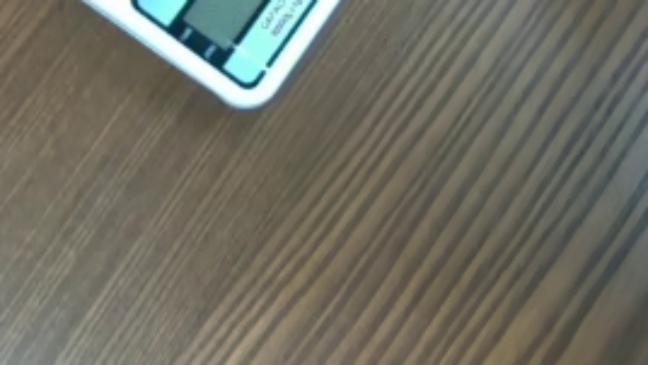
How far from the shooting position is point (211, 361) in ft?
0.946

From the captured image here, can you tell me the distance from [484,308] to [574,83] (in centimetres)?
9.7

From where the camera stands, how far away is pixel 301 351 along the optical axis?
0.293 m

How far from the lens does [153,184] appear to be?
0.961 feet

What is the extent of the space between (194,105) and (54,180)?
0.060 m

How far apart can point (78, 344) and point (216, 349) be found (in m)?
0.051

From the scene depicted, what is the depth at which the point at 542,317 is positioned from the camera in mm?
308

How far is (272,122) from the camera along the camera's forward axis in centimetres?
30.2

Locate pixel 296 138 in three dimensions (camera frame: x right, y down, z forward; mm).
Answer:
(-11, -17, 302)

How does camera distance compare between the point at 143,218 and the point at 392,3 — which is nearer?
the point at 143,218

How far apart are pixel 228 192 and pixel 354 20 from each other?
0.275ft

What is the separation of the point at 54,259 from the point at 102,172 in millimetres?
37

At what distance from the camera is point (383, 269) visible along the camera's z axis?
301mm

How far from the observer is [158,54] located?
0.981ft

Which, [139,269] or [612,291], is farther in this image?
[612,291]

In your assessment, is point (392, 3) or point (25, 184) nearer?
point (25, 184)

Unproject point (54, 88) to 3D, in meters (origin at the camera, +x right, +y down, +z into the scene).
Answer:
(-0.102, -0.036, 0.292)

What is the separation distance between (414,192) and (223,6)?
10.1cm

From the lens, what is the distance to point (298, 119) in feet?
0.995

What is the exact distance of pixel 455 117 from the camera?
0.312m

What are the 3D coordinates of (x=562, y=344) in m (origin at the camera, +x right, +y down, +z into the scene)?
(0.091, 0.063, 0.308)
